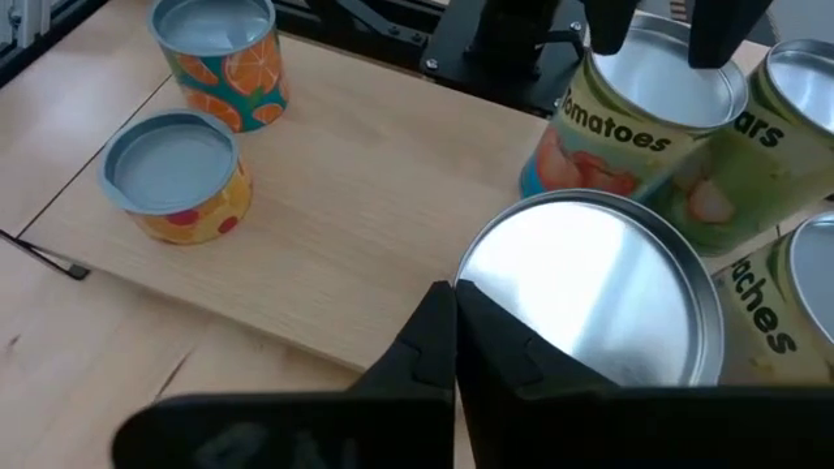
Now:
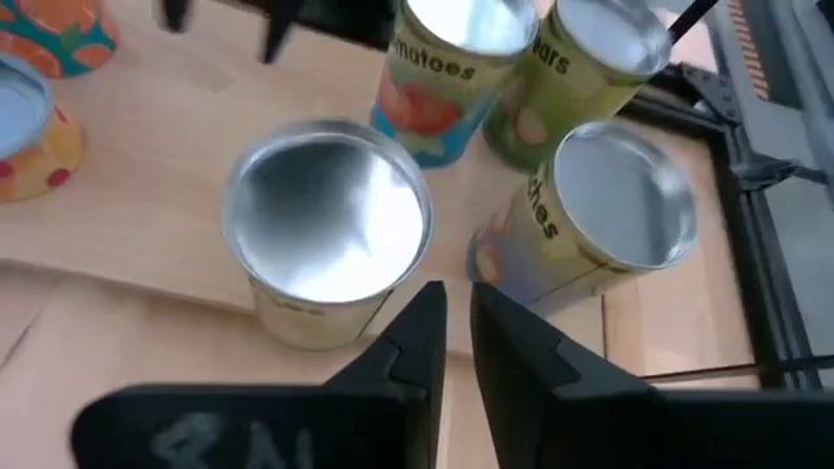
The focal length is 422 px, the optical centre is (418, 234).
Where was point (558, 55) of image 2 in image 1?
[766, 126]
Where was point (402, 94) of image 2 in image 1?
[569, 162]
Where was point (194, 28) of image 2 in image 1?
[356, 90]
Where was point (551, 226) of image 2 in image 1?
[784, 337]
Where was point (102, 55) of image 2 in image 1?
[274, 113]
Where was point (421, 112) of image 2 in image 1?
[590, 182]
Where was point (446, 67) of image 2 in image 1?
[635, 137]
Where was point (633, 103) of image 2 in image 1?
hidden
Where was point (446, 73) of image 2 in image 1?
[632, 143]
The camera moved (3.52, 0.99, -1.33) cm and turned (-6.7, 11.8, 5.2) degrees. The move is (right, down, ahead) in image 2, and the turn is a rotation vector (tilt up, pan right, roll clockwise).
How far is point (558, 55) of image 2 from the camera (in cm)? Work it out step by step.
Same point in image 1: (766, 126)
Lens distortion: small
With the camera's turn undone = (766, 126) rotated by (6.7, -11.8, -5.2) degrees = (638, 64)
Disparity in x = 638 − 558 = 80 px
Pixels from centre = 638 − 418 = 220 px
Depth = (focal length × move right − pixels from centre × move ahead) / disparity = (422 × 3.52 − 220 × (-1.33)) / 80 = (1485.44 − (-292.6)) / 80 = 1778.04 / 80 = 22.2 cm
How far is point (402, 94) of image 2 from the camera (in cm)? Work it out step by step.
Same point in image 1: (569, 162)
Lens distortion: small
With the camera's turn undone = (569, 162) rotated by (6.7, -11.8, -5.2) degrees = (470, 105)
Disparity in x = 470 − 402 = 68 px
Pixels from centre = 470 − 418 = 52 px
Depth = (focal length × move right − pixels from centre × move ahead) / disparity = (422 × 3.52 − 52 × (-1.33)) / 68 = (1485.44 − (-69.16)) / 68 = 1554.6 / 68 = 22.9 cm
